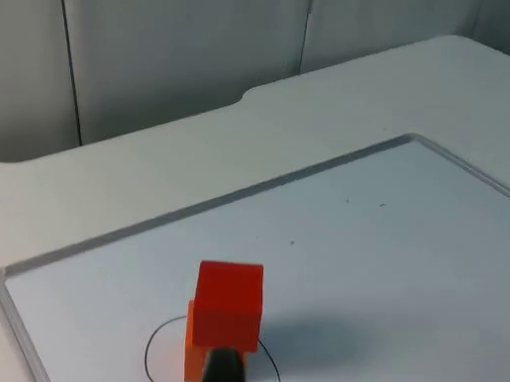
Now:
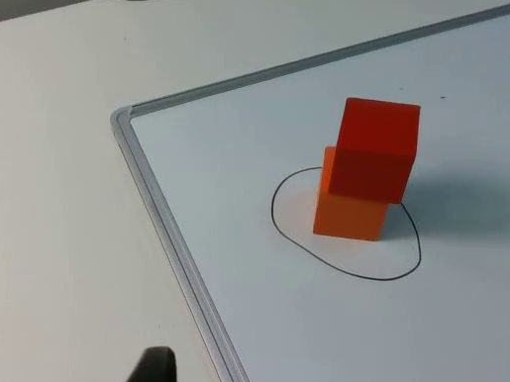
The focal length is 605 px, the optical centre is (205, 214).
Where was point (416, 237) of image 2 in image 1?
[277, 377]
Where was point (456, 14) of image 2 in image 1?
[299, 166]
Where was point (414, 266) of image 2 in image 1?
out of view
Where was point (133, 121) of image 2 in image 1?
[8, 282]
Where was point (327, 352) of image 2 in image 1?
out of view
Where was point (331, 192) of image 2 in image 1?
[195, 344]
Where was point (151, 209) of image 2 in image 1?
[25, 372]
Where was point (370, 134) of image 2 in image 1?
[222, 291]
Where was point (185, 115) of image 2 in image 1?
[60, 272]
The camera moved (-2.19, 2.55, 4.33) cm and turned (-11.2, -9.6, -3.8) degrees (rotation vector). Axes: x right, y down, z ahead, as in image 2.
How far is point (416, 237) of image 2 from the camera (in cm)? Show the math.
Same point in image 1: (277, 377)
Lens distortion: small
Corrected for the turn = (277, 377) rotated by (11.2, 9.6, 3.8) degrees = (372, 266)
Parallax in x = 372 − 416 = -44 px
Pixels from centre = 372 − 205 = 167 px
Depth = (focal length × move right − pixels from centre × move ahead) / parallax = (605 × (-2.19) − 167 × 4.33) / (-44) = (-1324.95 − 723.11) / (-44) = -2048.06 / (-44) = 46.5 cm
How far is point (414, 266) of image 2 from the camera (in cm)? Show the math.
Same point in image 1: out of view, so can't triangulate
Estimated depth ≈ 45.4 cm
